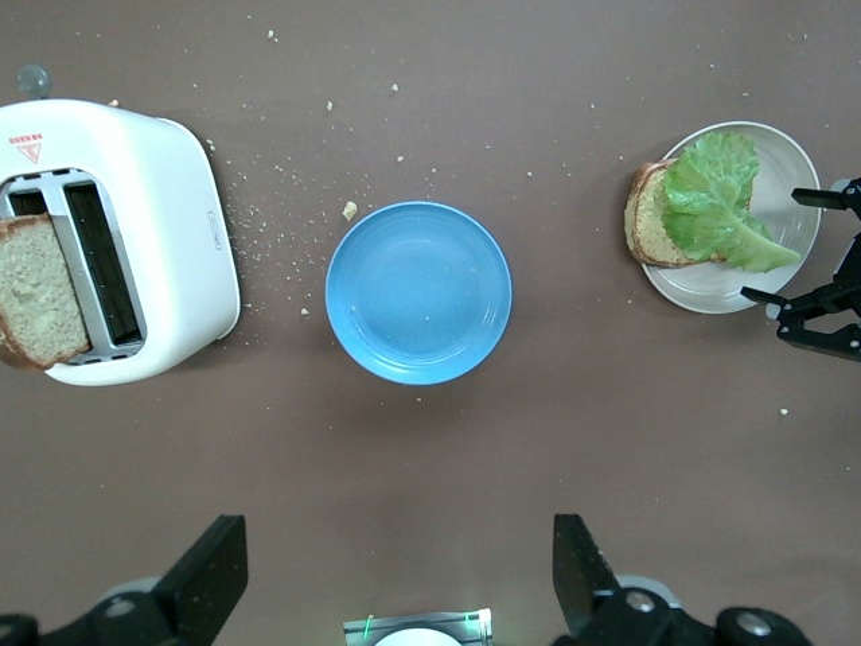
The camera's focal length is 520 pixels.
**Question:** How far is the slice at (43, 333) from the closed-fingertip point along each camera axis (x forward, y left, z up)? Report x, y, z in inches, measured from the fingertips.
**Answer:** (8.4, 10.8, 2.3)

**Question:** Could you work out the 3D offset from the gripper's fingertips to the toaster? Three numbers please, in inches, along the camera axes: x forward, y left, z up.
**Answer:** (8.9, 8.8, 6.8)

